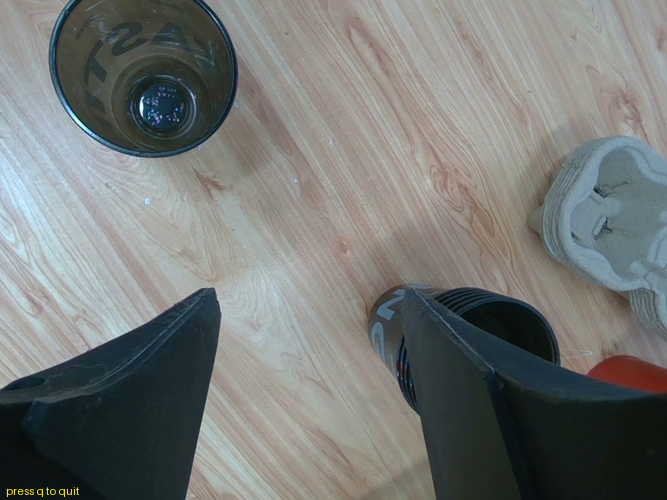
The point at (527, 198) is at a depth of 39cm.
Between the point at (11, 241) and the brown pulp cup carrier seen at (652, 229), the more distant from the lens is the brown pulp cup carrier seen at (652, 229).
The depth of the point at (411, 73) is 35cm.
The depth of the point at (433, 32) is 36cm.
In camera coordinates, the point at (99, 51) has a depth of 24cm.
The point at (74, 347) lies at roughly 30cm from the camera.
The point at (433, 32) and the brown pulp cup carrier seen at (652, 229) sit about 23cm from each other.
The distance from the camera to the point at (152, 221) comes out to 31cm.
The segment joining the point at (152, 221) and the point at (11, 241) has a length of 9cm.
